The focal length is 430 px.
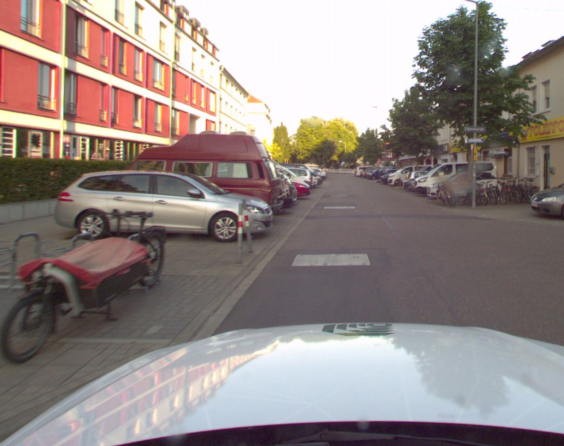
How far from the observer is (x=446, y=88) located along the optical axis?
60.1ft

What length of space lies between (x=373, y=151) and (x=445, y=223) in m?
59.7

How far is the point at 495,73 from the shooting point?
53.7 ft

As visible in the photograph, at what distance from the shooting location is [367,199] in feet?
72.8

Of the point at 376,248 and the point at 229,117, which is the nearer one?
the point at 376,248

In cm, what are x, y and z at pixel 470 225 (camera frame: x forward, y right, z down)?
(1163, 538, 11)

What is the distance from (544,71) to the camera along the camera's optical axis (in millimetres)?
20530

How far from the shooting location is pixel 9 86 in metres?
21.5

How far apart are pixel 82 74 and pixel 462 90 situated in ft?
71.5

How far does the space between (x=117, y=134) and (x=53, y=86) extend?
670cm

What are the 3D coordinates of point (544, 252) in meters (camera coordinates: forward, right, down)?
(7.59, 5.00, 0.59)

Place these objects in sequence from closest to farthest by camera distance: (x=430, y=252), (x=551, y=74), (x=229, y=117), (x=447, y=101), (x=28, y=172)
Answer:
(x=430, y=252), (x=28, y=172), (x=447, y=101), (x=551, y=74), (x=229, y=117)

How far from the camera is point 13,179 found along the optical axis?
12.5 m

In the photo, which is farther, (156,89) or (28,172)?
(156,89)

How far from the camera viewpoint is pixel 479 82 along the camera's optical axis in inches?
689

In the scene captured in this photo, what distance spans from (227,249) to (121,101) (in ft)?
85.4

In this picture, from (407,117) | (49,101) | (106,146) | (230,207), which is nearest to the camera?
(230,207)

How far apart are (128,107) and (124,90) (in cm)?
125

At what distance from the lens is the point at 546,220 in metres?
12.5

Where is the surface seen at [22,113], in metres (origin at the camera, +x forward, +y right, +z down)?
(22.42, -12.17, -5.35)

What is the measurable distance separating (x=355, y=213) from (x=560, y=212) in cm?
665

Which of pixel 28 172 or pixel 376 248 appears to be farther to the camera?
pixel 28 172

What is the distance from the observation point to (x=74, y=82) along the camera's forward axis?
86.1 feet
